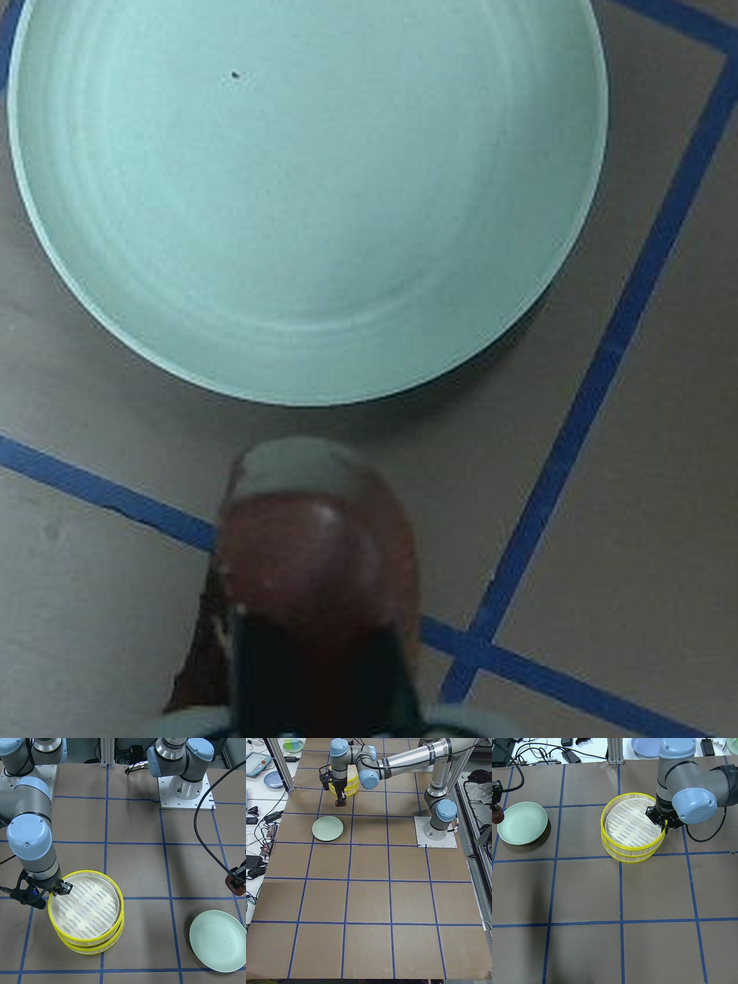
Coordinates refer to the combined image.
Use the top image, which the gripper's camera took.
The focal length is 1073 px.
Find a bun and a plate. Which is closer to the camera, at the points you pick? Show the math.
Bun: pixel (317, 562), depth ~ 14.5 cm
Plate: pixel (310, 103), depth ~ 37.6 cm
Compare the depths: 14.5 < 37.6
Closer: bun
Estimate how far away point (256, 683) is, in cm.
13.2
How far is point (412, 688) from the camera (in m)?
0.132
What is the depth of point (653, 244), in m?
0.386
